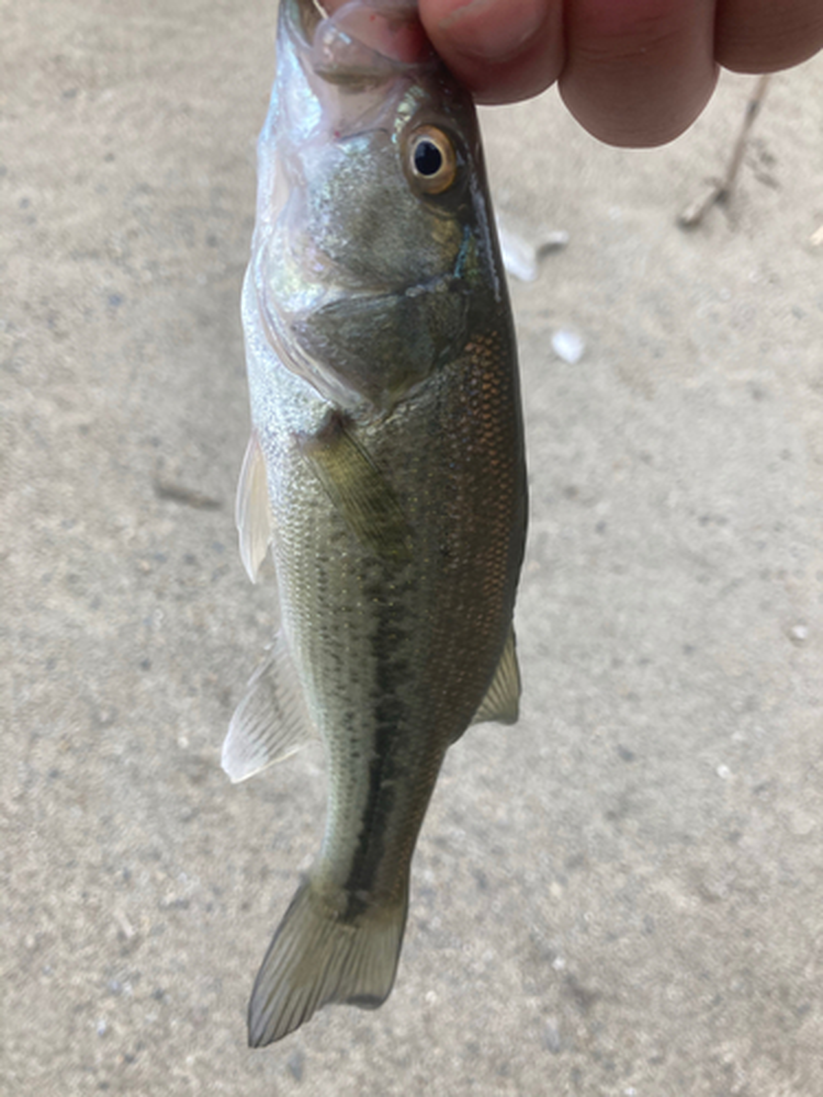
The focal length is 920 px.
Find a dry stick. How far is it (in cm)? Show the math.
Location: (734, 163)
Endpoints: (692, 227), (769, 75)
Size in the image = sqrt((769 - 692)^2 + (227 - 75)^2) = 170 px
True size: about 5.5 cm
Distance = focal length * true size / size in the image = 920 * 5.5 / 170 = 29.8 cm
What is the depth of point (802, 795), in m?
0.23
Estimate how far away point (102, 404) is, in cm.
24.1
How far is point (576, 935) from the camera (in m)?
0.21
